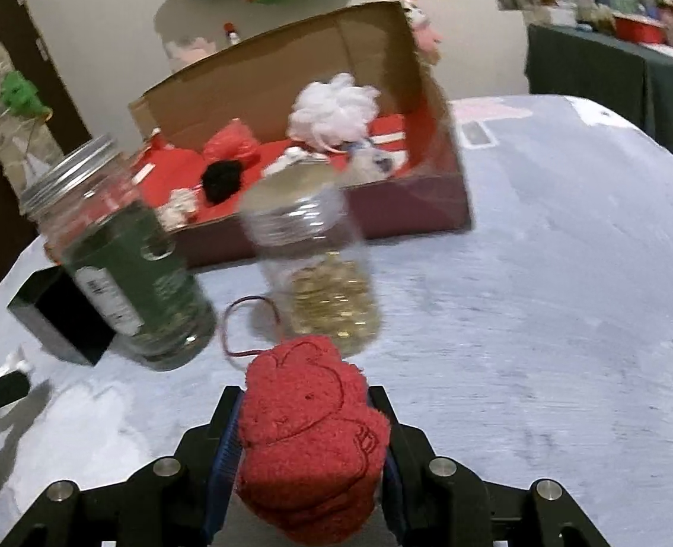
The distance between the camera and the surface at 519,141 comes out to 279 millimeters.
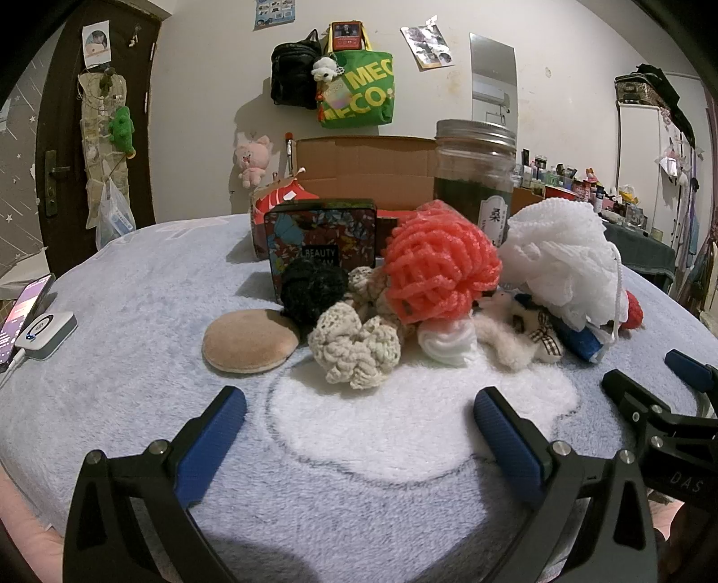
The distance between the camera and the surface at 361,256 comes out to 163 millimeters.
